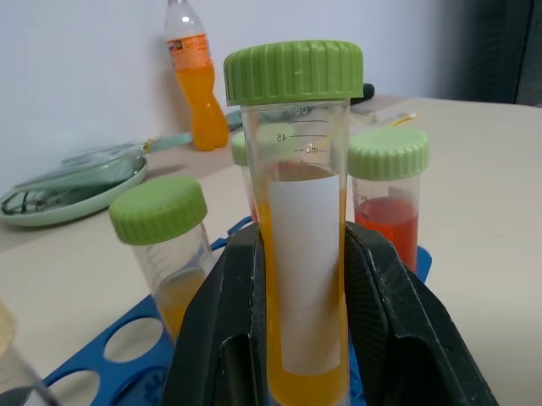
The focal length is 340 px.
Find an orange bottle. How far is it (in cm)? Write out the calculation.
Location: (185, 33)
Edge pixels: (177, 78), (213, 69)
Apparent size = √((213 - 177)² + (78 - 69)²) = 37 px
Actual size ≈ 5.8 cm
Depth = focal length × actual size / apparent size = 340 × 5.8 / 37 = 53.3 cm
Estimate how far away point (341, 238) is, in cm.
8.8
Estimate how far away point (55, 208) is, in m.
0.405
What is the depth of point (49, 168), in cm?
52.5
